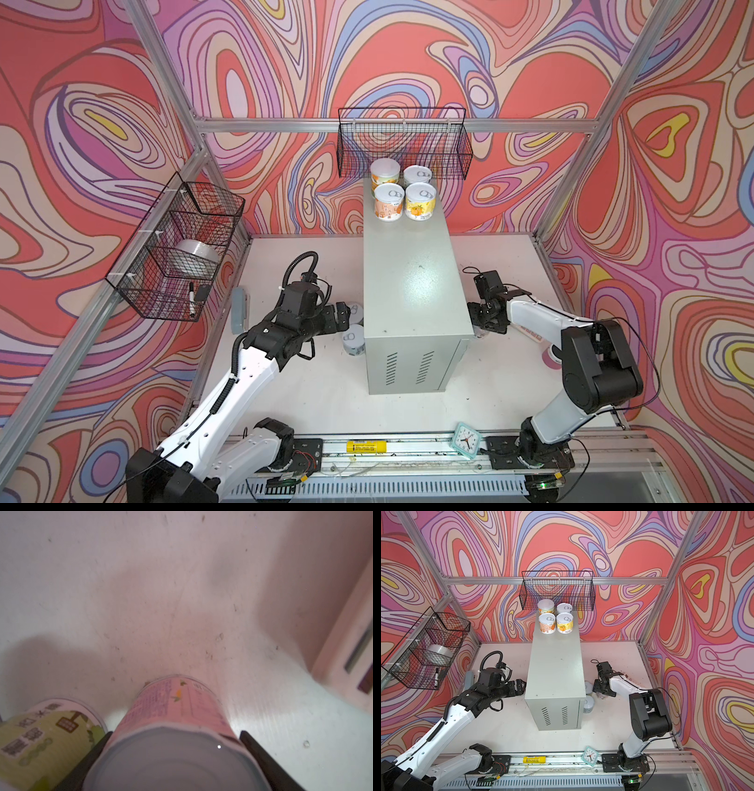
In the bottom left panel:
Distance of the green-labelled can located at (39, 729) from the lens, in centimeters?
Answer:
Around 8.1 cm.
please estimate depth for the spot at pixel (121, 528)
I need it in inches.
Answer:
I'd estimate 4.1 in.
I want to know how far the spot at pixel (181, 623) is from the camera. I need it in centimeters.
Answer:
About 11.2 cm.
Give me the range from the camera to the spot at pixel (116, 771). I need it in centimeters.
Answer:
It's about 5.6 cm away.
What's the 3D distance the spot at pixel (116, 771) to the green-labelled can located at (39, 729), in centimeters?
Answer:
Looks like 6.2 cm.
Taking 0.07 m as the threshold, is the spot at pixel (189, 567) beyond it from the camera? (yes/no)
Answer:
yes
